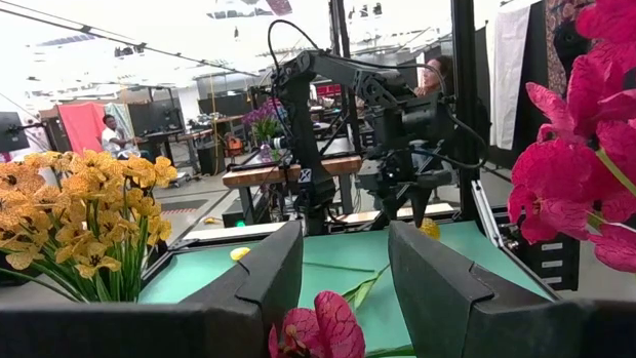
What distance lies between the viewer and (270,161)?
2010mm

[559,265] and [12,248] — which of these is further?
[559,265]

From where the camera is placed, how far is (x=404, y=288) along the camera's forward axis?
9.0 cm

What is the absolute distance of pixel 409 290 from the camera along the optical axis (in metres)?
0.09

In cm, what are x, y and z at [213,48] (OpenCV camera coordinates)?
(-151.1, -189.1, 481.4)

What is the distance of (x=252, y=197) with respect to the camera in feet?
6.98

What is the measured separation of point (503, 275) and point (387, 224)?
287 mm

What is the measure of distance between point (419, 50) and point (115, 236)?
5.21 metres

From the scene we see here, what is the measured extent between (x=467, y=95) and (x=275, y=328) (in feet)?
2.45

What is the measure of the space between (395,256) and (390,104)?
47.3 centimetres

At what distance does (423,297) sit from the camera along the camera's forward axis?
7.9 centimetres

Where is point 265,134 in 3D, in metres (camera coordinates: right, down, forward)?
(-0.347, -0.290, 2.187)

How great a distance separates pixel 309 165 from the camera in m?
0.76

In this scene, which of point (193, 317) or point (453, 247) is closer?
point (193, 317)

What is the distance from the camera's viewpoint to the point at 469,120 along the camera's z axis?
71.8 cm

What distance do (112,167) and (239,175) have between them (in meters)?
1.56

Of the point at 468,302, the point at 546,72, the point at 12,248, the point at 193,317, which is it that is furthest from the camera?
the point at 546,72

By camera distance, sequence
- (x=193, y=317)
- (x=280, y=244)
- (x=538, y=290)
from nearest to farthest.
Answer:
(x=193, y=317) → (x=280, y=244) → (x=538, y=290)

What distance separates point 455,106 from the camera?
0.72 m

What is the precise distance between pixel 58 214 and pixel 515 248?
2.789 ft

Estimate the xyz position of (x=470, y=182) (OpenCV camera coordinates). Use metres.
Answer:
(0.342, 0.007, 0.744)

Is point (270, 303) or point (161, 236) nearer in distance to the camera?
point (270, 303)

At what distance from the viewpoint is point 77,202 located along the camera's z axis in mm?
289
